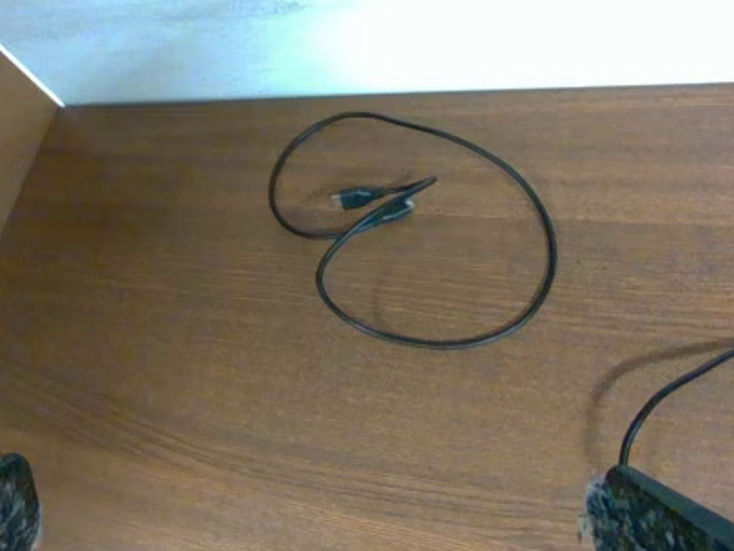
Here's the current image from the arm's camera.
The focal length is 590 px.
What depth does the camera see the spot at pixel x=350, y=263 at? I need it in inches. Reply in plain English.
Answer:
In this image, the depth of the spot at pixel x=350, y=263 is roughly 22.6in.
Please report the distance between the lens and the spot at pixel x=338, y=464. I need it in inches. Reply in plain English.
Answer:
In this image, the depth of the spot at pixel x=338, y=464 is roughly 19.5in.
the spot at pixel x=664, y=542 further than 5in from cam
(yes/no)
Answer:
No
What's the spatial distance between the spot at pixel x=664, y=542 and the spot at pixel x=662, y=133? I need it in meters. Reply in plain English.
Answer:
A string stretched from the spot at pixel x=664, y=542 to the spot at pixel x=662, y=133 would measure 0.542m.
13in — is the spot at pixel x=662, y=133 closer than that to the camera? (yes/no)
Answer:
No
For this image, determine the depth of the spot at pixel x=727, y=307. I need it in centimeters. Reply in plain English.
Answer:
The depth of the spot at pixel x=727, y=307 is 47.2cm.
